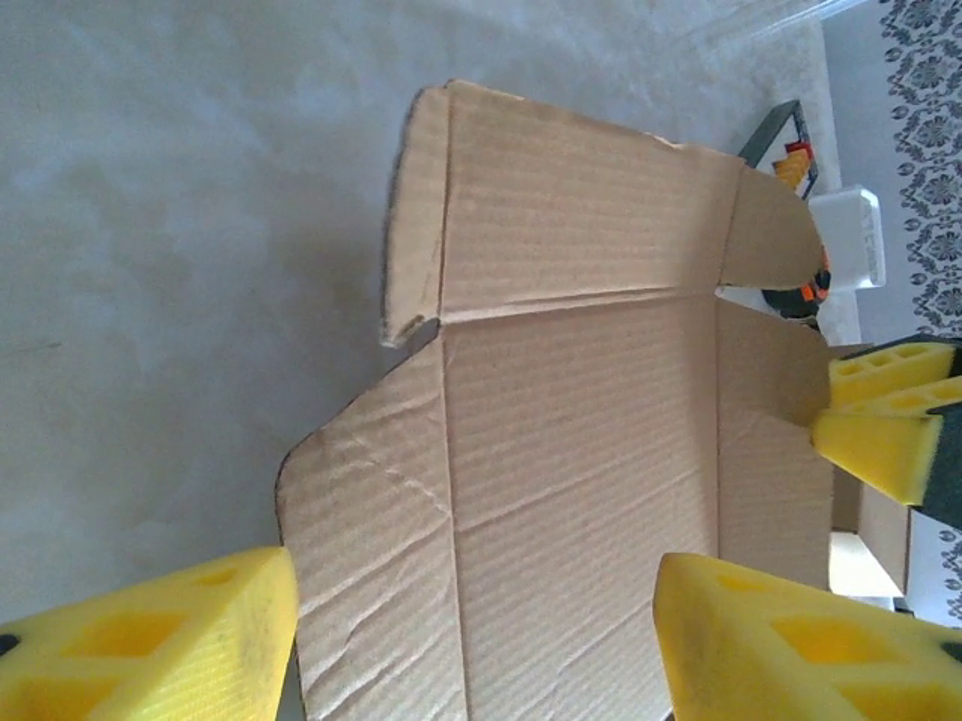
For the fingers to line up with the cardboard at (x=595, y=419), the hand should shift 35 millimeters right.
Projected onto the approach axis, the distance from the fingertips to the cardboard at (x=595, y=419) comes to 80 millimeters.
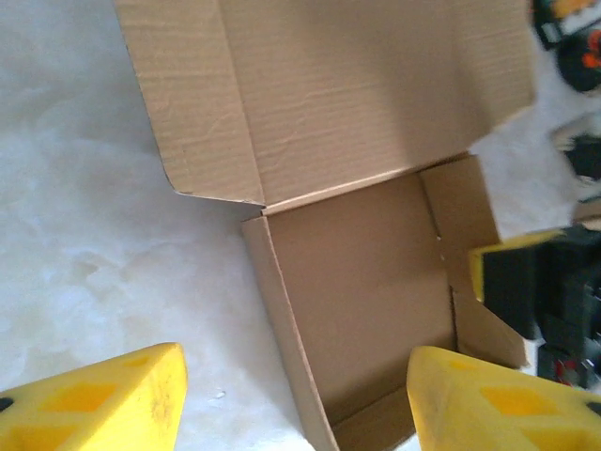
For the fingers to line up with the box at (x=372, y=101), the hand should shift 41 millimeters right.
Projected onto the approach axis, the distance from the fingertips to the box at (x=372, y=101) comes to 146 millimeters.
